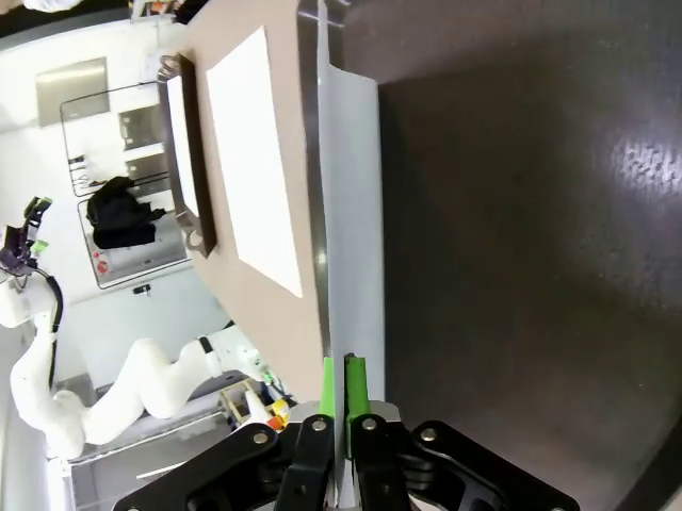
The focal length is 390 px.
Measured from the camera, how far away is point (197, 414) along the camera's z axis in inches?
177.25

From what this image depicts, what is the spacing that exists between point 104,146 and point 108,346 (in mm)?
2534

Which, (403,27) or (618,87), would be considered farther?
(403,27)

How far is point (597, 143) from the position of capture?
124mm

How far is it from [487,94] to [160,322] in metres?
5.17

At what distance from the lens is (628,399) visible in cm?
13.6

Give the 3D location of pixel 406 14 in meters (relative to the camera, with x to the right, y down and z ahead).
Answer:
(0.035, -0.142, 0.180)

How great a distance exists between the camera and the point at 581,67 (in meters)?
0.12

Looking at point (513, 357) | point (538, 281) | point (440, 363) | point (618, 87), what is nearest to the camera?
point (618, 87)

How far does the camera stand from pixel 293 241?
0.40 metres

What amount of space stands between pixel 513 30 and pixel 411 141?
9.1 centimetres

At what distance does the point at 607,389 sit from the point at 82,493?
4361mm

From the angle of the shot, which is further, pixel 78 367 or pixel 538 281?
pixel 78 367

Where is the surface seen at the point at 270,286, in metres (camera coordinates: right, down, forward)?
(-0.099, 0.026, 0.512)

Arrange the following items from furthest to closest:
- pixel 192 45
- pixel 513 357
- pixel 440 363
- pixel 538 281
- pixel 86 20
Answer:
pixel 86 20 → pixel 192 45 → pixel 440 363 → pixel 513 357 → pixel 538 281

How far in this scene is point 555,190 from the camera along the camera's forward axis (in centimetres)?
14.7

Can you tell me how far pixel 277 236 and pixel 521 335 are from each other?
31.1 centimetres

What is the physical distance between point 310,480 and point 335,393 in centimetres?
3.9

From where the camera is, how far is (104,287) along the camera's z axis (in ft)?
13.55

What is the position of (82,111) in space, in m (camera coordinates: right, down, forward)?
(-2.925, -1.758, 3.330)

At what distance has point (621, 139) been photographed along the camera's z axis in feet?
0.37

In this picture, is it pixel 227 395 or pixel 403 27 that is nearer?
pixel 403 27

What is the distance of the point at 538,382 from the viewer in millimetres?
182
